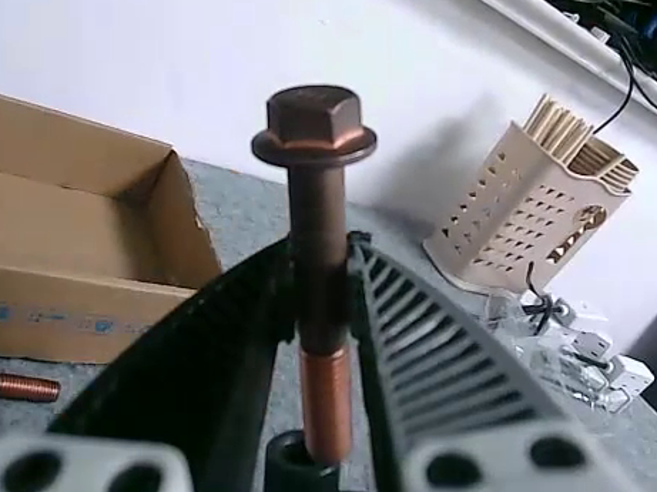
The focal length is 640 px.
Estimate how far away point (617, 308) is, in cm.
97.6
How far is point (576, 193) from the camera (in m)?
0.678
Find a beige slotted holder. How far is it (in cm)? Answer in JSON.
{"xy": [537, 206], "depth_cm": 66.2}
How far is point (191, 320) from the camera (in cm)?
10.8
